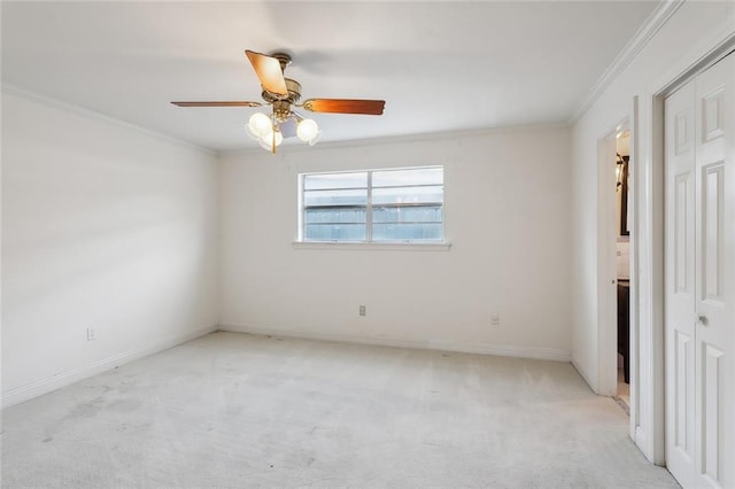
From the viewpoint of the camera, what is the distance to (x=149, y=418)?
100 inches

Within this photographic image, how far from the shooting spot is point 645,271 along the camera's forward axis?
2072 millimetres

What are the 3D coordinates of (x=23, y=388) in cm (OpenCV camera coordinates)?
(-268, 112, 283)

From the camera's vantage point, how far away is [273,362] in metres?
3.71

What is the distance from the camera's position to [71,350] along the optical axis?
3.19 meters

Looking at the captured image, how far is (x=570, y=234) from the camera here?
12.1ft

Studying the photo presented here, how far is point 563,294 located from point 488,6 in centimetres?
293

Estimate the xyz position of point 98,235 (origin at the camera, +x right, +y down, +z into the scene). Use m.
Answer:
(-2.53, -0.08, 3.41)

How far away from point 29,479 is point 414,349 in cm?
319

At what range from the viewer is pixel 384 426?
2.44 metres

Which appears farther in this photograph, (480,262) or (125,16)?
(480,262)

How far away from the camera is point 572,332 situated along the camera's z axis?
12.0ft

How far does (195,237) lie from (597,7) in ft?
14.6

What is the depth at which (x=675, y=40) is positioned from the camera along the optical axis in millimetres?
1777

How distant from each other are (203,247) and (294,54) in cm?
321

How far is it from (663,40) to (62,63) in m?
3.60

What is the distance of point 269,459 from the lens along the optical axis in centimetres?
209

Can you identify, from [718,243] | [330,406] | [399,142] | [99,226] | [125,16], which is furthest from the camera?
[399,142]

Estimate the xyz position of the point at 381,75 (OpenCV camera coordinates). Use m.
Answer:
(0.10, -1.20, 2.56)

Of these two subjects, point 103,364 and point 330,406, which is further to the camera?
point 103,364

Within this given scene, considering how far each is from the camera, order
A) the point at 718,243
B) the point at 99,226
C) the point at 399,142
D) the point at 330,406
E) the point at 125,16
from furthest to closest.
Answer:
the point at 399,142 → the point at 99,226 → the point at 330,406 → the point at 125,16 → the point at 718,243

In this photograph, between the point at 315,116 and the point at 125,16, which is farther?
the point at 315,116

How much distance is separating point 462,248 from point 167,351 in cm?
347
